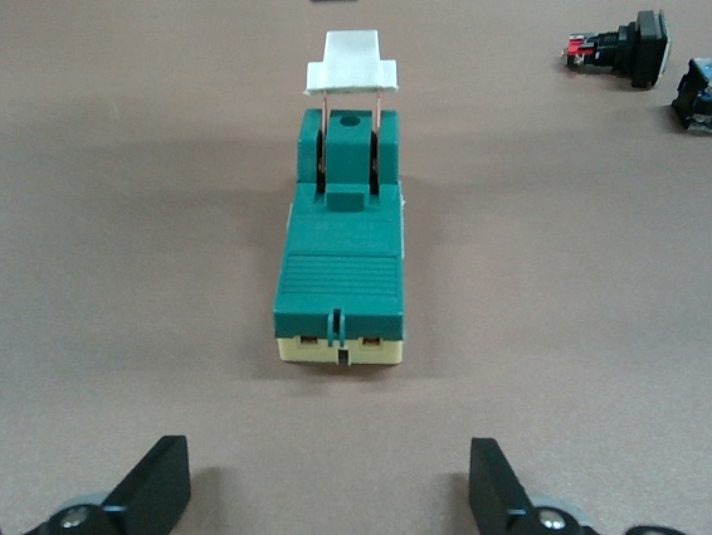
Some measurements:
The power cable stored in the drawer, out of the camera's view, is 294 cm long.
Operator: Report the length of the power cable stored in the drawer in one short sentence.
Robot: The power cable stored in the drawer is 294 cm long.
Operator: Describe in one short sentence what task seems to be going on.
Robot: A robot gripper seems to be approaching an electrical switch, perhaps to grasp or operate it.
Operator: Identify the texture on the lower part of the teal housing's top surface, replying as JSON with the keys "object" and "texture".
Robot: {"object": "teal housing", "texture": "horizontal ridges"}
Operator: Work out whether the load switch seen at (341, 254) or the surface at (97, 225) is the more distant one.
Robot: The surface at (97, 225)
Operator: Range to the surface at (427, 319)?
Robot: 19.1 cm
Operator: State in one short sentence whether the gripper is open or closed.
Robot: The gripper is open.
